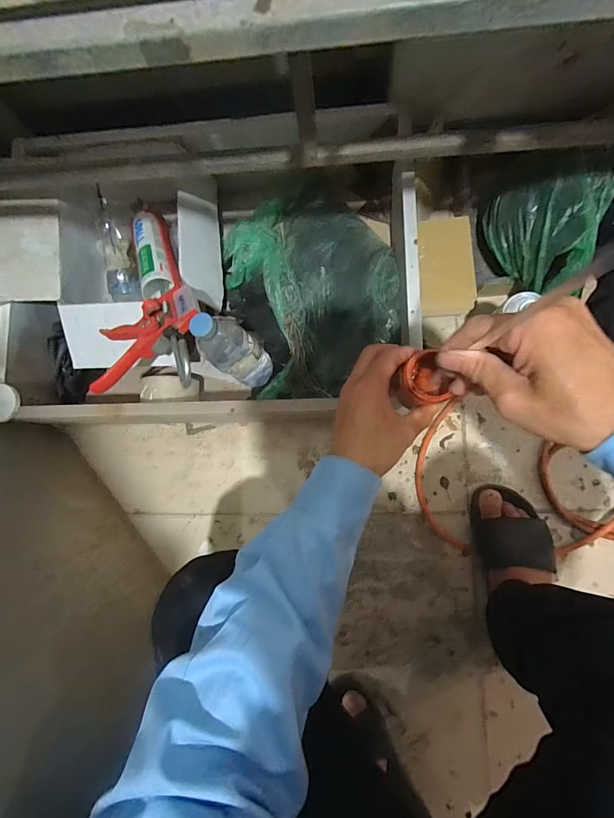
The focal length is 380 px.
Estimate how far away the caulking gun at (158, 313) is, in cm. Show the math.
Opposite edges: (142, 210), (107, 392)
Actual size ≈ 26.7 cm
Size in the image = sqrt((142 - 107)^2 + (392 - 210)^2) = 185 px
Distance = focal length * actual size / size in the image = 380 * 26.7 / 185 = 54.8 cm
